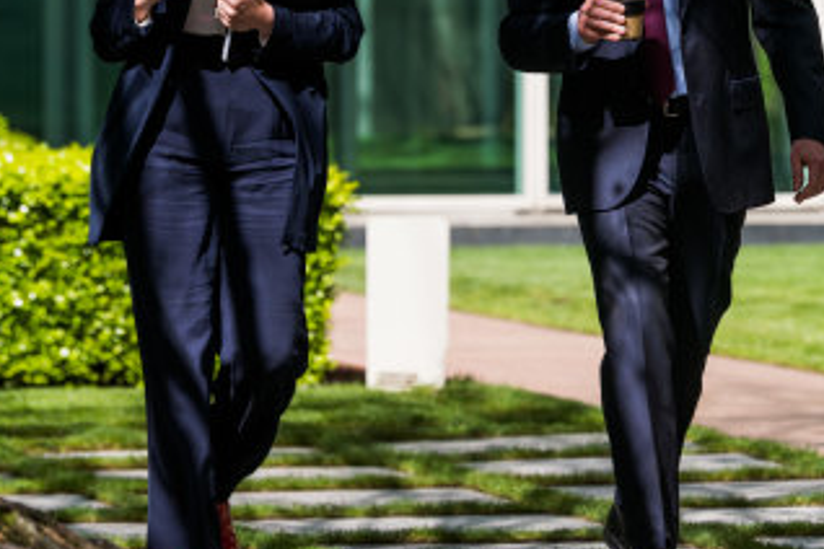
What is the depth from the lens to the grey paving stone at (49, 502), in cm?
1603.1
